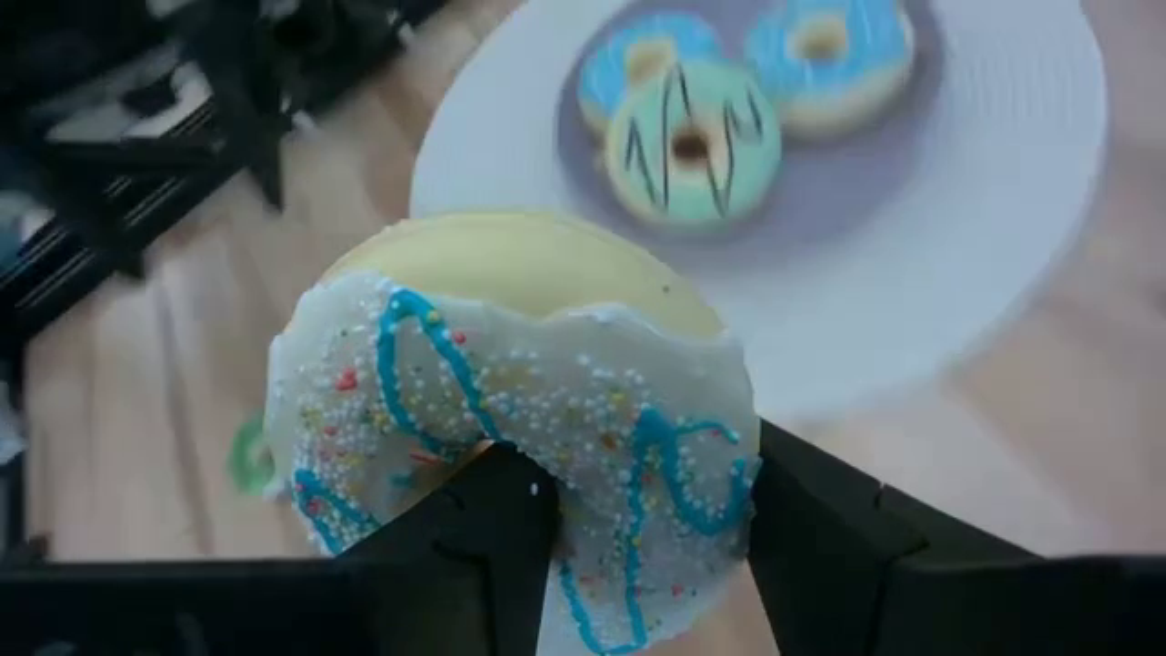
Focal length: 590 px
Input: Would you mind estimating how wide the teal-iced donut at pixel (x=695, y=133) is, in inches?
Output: About 3.4 in
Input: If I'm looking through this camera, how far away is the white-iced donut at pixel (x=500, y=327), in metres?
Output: About 0.077 m
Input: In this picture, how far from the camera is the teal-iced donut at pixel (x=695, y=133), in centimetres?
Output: About 28.3 cm
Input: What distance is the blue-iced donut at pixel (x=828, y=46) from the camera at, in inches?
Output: About 11.3 in
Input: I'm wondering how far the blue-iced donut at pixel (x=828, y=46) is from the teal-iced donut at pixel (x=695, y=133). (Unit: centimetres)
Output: About 8.1 cm
